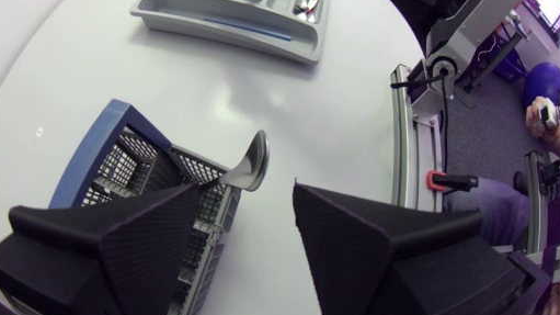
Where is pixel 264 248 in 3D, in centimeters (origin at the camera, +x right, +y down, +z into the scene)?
(-1.7, 11.9, 31.0)

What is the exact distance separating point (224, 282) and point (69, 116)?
14.55 inches

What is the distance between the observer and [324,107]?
390 mm

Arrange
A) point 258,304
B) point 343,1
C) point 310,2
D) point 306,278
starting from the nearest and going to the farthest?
point 258,304 → point 306,278 → point 310,2 → point 343,1

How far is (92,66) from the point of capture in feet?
1.14

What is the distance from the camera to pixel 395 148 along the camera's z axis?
15.11 inches

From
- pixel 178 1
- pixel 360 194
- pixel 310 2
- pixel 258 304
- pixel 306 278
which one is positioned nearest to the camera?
pixel 258 304

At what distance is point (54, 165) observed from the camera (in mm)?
283

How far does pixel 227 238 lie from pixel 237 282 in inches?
2.40

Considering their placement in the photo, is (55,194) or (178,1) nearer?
(55,194)

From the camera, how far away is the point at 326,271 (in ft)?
0.25

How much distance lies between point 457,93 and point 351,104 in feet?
5.50

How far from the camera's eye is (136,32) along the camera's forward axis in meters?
0.39

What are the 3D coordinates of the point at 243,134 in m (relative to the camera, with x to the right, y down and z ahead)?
(-0.052, -0.033, 0.354)

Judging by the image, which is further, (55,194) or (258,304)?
(258,304)

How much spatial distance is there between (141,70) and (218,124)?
177 millimetres

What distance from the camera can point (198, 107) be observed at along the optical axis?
1.170 ft

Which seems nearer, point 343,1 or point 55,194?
point 55,194

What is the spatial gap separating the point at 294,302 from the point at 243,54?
1.299 ft

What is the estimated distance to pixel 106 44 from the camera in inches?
14.49

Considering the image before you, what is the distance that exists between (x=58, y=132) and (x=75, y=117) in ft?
0.14

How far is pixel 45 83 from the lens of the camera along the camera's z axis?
1.044ft

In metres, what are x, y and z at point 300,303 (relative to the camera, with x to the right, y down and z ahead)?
(0.034, 0.196, 0.293)
